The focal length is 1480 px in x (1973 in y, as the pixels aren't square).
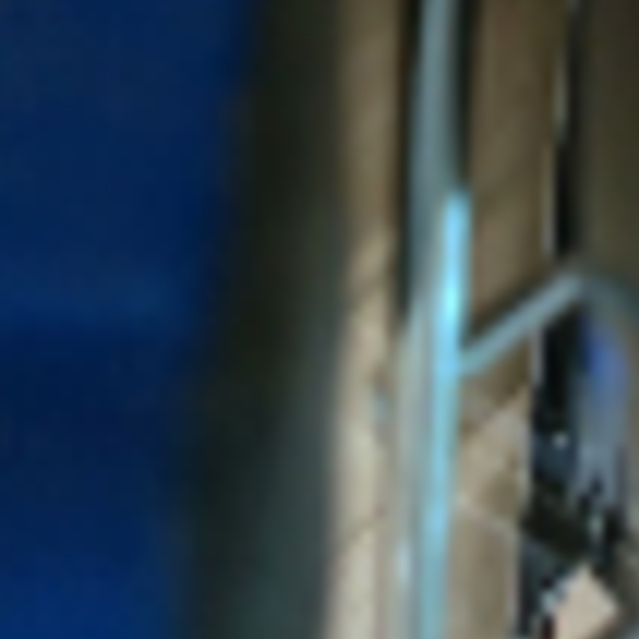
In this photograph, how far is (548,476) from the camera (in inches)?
9.78

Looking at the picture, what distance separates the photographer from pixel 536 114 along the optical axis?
0.711 ft

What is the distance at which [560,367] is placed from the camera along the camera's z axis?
0.784 ft

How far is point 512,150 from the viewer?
215 millimetres
